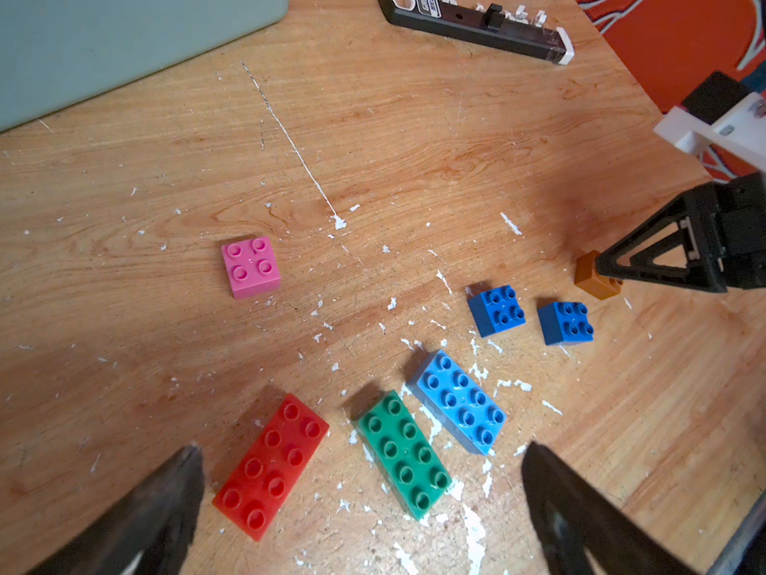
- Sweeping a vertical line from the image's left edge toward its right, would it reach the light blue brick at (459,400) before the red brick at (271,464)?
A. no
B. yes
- A
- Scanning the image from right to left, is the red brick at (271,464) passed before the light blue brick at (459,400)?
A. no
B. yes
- A
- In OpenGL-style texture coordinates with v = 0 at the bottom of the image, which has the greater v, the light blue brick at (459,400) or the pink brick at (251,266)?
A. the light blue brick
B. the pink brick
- B
